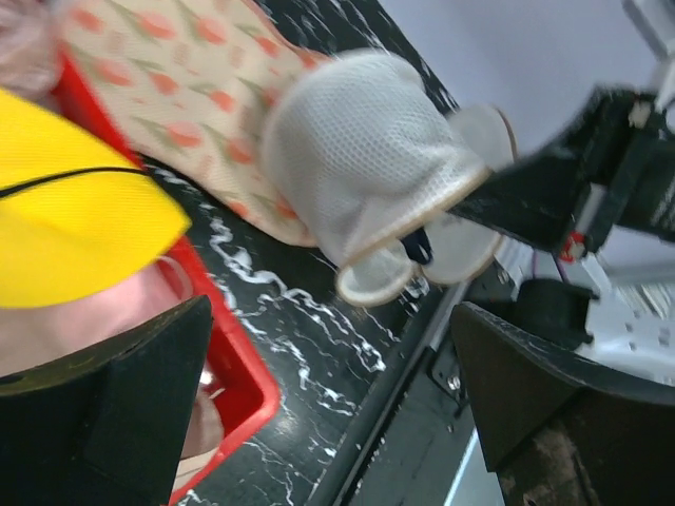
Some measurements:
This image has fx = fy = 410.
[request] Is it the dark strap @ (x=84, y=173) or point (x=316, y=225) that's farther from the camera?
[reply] Looks like point (x=316, y=225).
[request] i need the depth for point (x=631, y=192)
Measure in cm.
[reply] Roughly 22.3 cm.
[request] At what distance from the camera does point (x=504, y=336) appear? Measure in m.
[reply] That's 0.107 m.
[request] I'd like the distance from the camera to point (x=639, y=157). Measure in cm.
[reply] The camera is 21.4 cm from point (x=639, y=157).
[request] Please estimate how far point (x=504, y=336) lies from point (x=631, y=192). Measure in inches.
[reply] approx 6.8 in
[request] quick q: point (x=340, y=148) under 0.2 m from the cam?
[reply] No
